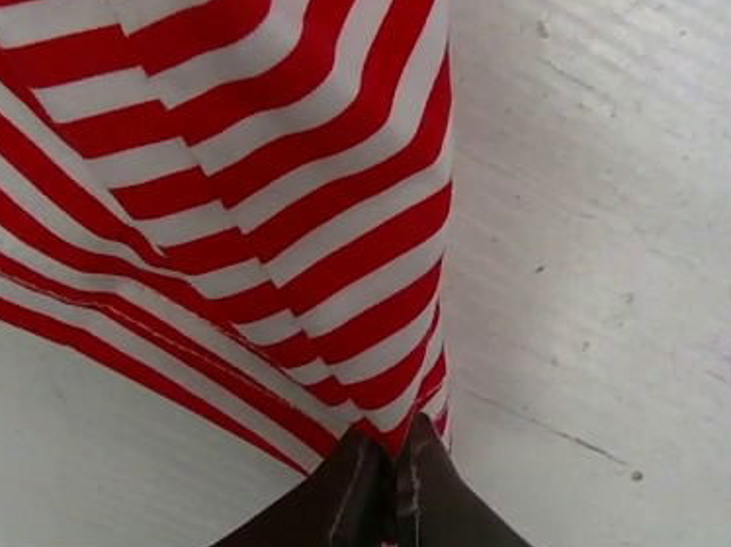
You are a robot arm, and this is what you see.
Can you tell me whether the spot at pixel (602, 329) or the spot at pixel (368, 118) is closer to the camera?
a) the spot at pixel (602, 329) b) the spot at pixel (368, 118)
b) the spot at pixel (368, 118)
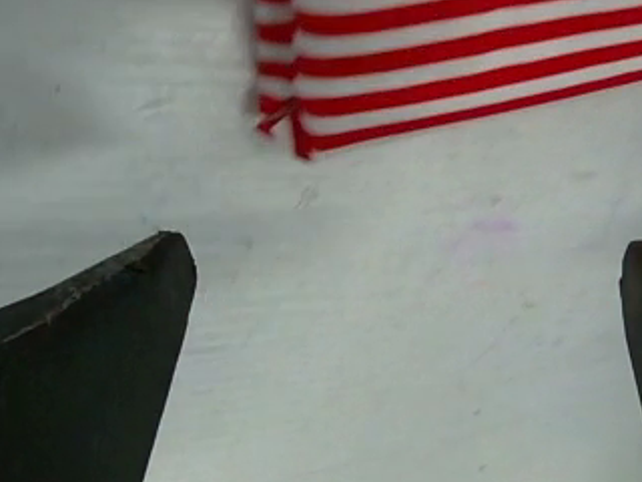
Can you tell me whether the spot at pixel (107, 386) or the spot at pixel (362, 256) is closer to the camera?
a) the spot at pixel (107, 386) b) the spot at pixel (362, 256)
a) the spot at pixel (107, 386)
